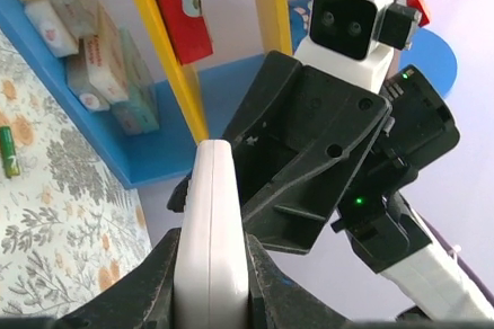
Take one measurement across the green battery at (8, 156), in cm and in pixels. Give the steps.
Real span ~ 4.3 cm
Endpoints: (2, 126), (13, 176)
Apparent span = sqrt((13 - 2)**2 + (176 - 126)**2) = 51 px
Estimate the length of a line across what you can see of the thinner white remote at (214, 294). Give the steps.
Real span ~ 1.6 cm
Endpoints: (174, 294), (247, 294)
Apparent span = 247 - 174 = 73 px
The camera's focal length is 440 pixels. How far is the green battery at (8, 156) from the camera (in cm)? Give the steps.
Distance = focal length * real span / apparent span = 440 * 4.3 / 51 = 37.1 cm
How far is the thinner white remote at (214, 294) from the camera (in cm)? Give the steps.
Distance = focal length * real span / apparent span = 440 * 1.6 / 73 = 9.6 cm
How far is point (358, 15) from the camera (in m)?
0.252
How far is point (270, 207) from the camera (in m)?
0.219
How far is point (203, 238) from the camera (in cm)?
10.5
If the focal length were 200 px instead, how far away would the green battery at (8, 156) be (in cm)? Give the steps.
Distance = focal length * real span / apparent span = 200 * 4.3 / 51 = 16.9 cm
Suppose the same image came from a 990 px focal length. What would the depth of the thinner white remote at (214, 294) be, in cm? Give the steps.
Distance = focal length * real span / apparent span = 990 * 1.6 / 73 = 21.7 cm
